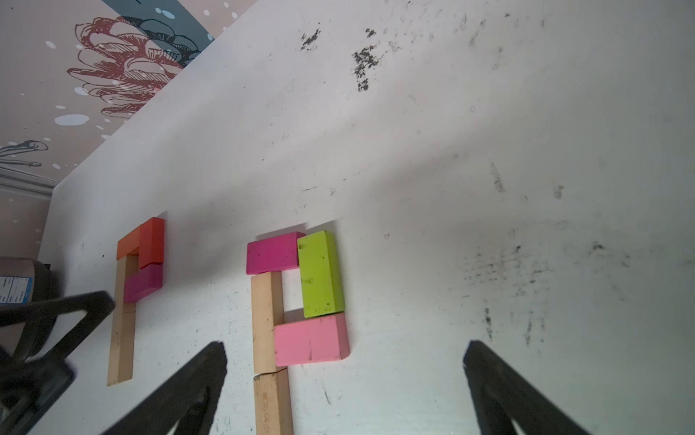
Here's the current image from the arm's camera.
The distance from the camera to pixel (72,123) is 516 mm.
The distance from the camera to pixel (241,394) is 222 mm.
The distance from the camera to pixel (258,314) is 215 mm.
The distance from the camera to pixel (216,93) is 357 mm.
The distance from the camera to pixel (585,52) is 159 mm.
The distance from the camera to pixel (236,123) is 318 mm.
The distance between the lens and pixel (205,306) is 269 mm.
